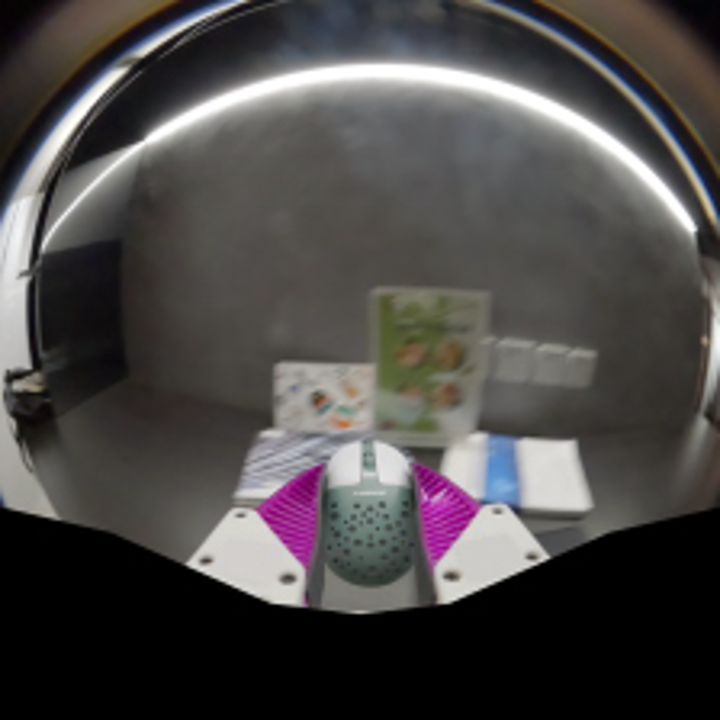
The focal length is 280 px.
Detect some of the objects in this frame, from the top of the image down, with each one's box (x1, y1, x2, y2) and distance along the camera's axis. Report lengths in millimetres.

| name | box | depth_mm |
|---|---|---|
| white wall socket | [492, 338, 537, 382] | 560 |
| white wall socket | [479, 338, 495, 379] | 565 |
| white wall socket | [530, 344, 569, 386] | 542 |
| white wall socket | [566, 347, 598, 389] | 528 |
| striped cloth | [235, 431, 373, 501] | 483 |
| white and blue packet | [440, 434, 595, 518] | 422 |

